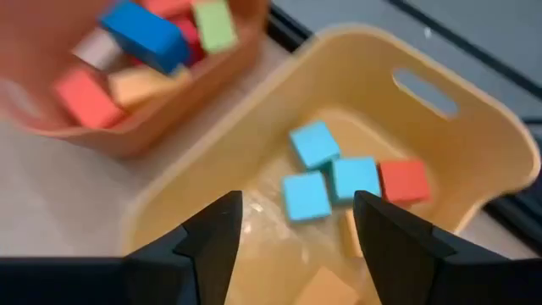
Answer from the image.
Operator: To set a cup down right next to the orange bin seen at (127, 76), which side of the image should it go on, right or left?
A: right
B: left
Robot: B
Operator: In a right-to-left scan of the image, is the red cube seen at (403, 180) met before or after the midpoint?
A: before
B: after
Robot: A
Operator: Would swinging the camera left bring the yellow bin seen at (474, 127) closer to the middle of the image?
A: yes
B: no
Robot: B
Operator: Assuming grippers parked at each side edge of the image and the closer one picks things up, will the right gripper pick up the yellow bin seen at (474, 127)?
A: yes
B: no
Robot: A
